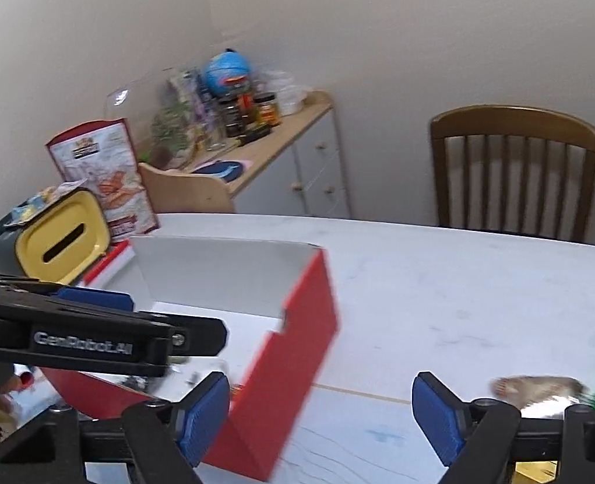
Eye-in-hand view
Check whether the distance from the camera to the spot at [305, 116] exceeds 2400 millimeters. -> no
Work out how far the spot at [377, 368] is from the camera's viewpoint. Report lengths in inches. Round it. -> 17 inches
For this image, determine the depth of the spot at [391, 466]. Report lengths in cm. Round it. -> 33 centimeters
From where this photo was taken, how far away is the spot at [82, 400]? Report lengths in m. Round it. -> 0.41 meters
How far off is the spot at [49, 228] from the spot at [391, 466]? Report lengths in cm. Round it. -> 60 centimeters
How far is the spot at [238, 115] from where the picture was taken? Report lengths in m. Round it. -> 1.09 meters
